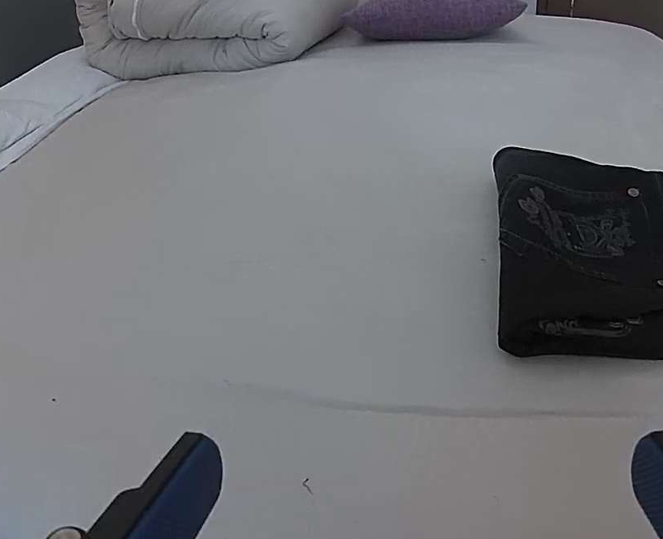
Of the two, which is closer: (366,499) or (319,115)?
(366,499)

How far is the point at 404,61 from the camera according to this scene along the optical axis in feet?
3.33

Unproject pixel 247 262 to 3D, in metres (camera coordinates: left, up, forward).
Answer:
(0.077, 0.007, 0.458)

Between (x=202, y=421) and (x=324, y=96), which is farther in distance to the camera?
(x=324, y=96)

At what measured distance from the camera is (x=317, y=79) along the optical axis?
0.97m

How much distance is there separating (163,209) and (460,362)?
40.3cm

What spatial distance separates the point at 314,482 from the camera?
0.858 feet

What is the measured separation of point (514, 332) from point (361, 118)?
1.688ft

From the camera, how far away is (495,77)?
86.1 centimetres

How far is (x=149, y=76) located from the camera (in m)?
1.30

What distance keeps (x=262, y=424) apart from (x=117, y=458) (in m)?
0.10

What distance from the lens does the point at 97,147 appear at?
834 mm

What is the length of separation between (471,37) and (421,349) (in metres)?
1.13

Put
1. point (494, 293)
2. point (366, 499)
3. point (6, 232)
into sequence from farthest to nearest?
point (6, 232)
point (494, 293)
point (366, 499)

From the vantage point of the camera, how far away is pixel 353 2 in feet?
4.13

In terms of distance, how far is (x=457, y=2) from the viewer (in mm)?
1170

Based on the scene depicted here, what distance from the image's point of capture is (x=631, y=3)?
9.588 ft

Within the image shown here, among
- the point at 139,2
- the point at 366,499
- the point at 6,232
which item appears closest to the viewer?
the point at 366,499

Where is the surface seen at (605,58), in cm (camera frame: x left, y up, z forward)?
(-60.3, 49.5, 95.8)

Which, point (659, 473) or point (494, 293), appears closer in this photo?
point (659, 473)

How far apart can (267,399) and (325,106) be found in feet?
2.00

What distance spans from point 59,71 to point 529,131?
4.393 ft

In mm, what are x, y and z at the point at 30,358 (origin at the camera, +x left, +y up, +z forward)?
(272, -74, 387)
